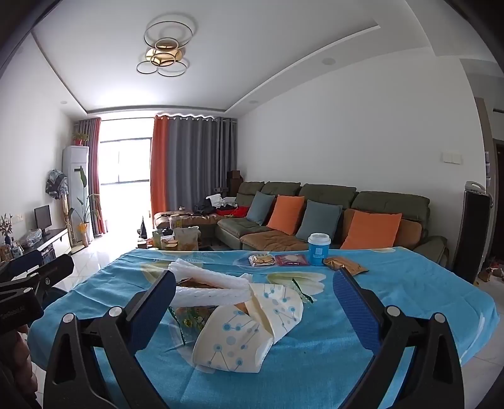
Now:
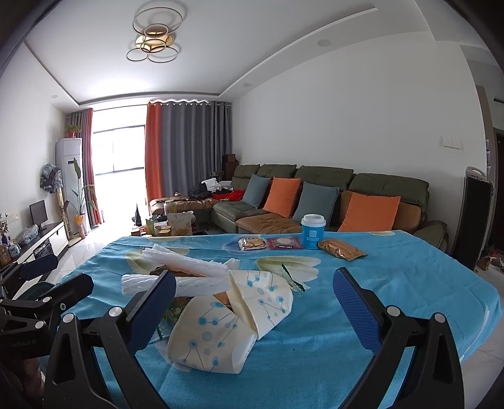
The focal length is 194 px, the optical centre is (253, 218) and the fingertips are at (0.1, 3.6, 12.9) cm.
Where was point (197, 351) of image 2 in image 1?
[221, 354]
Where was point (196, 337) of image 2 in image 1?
[221, 341]
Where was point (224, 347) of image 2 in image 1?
[247, 349]
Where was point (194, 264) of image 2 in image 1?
[217, 277]
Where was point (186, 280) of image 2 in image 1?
[210, 291]
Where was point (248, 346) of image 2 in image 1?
[265, 349]
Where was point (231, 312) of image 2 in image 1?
[252, 319]
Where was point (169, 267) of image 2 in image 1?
[195, 279]
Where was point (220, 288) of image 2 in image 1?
[241, 299]
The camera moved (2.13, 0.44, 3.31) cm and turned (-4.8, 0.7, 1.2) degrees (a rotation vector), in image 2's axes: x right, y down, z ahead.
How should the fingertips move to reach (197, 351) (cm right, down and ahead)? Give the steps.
Same point in image 1: (221, 354)
Lens distortion: too large to triangulate
Estimated depth: about 15.1 cm
Right of the camera: about -5.5 cm
Down from the camera: about 13.0 cm
From the fingertips = (right, down, depth) - fingertips = (-5.5, 13.0, 15.1) - (0.1, 3.6, 12.9) = (-5.6, 9.4, 2.2) cm
Between the fingers? no
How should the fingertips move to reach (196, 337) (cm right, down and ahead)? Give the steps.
Same point in image 1: (221, 341)
Lens distortion: too large to triangulate
Estimated depth: about 16.0 cm
Right of the camera: about -5.6 cm
Down from the camera: about 11.8 cm
From the fingertips = (right, down, depth) - fingertips = (-5.6, 11.8, 16.0) - (0.1, 3.6, 12.9) = (-5.7, 8.2, 3.1) cm
Between the fingers? no
